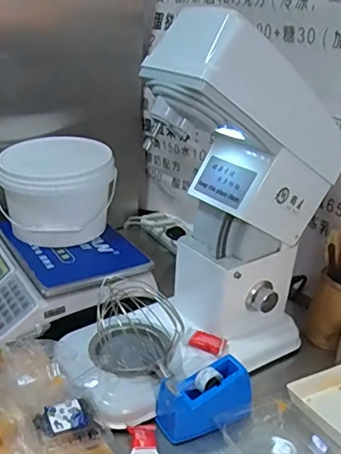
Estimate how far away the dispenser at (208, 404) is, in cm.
73.3
